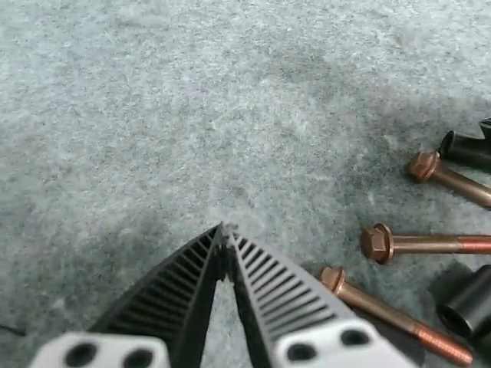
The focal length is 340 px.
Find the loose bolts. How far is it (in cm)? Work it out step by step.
Position in the image: (420, 244)
Edge pixels: (359, 241), (470, 253)
Size in pixels = sqrt((470 - 359)^2 + (253 - 241)^2) = 112 px
Physical size ≈ 5.6 cm
Depth = focal length * physical size / size in pixels = 340 * 5.6 / 112 = 17.0 cm
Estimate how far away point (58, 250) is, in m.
0.17
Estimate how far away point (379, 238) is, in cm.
16.6
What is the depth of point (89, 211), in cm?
18.4
